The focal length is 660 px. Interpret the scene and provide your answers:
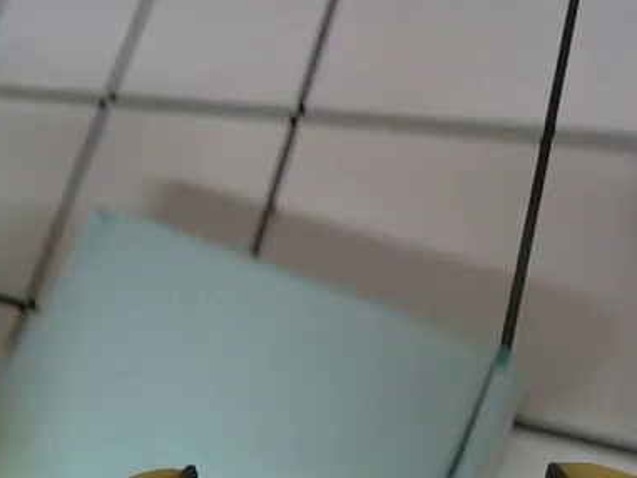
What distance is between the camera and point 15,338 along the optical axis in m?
0.28

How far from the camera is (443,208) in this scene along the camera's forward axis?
235mm

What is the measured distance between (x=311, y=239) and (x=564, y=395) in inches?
4.13

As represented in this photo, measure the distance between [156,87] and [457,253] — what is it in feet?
0.53

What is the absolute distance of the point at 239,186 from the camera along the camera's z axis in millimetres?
270

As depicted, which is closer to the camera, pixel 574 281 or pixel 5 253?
pixel 574 281

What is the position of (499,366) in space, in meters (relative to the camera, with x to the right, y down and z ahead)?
(0.048, 0.034, 0.174)

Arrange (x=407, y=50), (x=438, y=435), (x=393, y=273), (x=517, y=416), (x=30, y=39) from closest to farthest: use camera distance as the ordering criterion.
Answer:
(x=438, y=435) < (x=517, y=416) < (x=393, y=273) < (x=407, y=50) < (x=30, y=39)

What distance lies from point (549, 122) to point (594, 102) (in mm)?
17

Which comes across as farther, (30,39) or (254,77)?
(30,39)

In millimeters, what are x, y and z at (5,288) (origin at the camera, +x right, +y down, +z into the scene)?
(-137, 22, 296)

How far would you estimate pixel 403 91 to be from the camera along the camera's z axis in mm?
258

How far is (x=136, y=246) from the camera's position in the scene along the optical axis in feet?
0.73

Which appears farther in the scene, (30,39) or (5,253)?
(30,39)

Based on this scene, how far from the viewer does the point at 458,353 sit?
0.577ft

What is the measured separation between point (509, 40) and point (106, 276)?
0.556 feet

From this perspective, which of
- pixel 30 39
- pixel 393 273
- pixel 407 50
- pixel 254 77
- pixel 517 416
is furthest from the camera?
pixel 30 39

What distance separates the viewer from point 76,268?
225 mm

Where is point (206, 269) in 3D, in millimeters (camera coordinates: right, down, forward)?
(-35, 10, 210)

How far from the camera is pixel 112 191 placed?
29.3 cm

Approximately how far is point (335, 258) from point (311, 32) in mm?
104

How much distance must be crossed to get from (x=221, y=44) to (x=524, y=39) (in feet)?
0.43

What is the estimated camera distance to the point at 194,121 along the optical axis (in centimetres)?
29.1
